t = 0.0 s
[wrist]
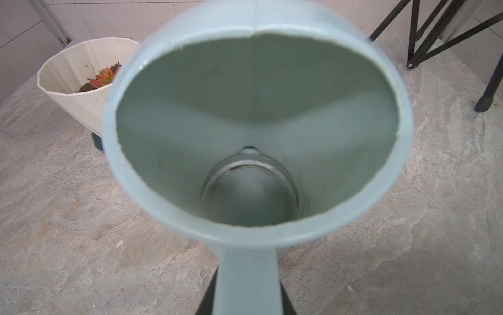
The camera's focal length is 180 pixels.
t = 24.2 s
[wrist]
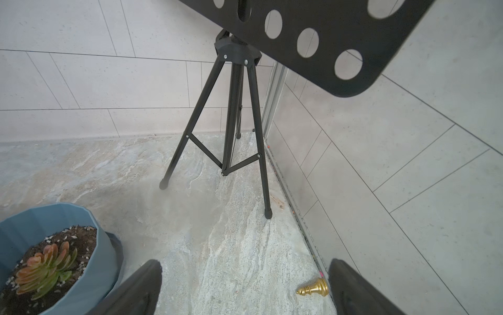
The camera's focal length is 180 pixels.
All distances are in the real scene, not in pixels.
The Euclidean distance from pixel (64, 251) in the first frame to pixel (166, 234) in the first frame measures 14.1 cm.
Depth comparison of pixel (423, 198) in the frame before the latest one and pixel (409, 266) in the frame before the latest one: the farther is pixel (423, 198) in the frame before the latest one.
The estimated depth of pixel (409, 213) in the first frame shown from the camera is 25.2 cm.
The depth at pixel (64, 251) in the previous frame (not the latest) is 24.3 cm.
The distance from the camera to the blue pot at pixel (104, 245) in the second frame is 24.9 cm.
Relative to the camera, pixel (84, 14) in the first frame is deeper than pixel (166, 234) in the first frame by 29.7 cm.
